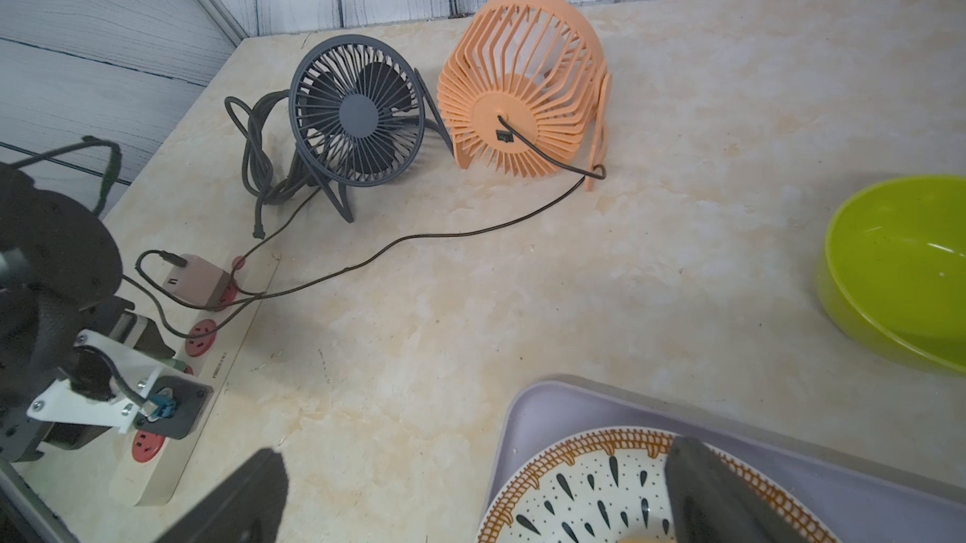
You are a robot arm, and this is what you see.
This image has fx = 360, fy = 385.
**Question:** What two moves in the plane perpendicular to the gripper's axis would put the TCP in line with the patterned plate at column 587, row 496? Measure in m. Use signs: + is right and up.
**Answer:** +0.076, -0.133

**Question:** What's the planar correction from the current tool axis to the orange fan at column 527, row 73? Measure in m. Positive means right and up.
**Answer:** +0.053, +0.078

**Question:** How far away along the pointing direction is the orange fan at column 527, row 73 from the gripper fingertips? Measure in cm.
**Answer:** 25.7

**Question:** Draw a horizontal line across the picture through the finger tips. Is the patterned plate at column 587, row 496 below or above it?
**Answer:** below

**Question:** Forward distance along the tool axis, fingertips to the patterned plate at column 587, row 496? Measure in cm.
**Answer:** 7.1

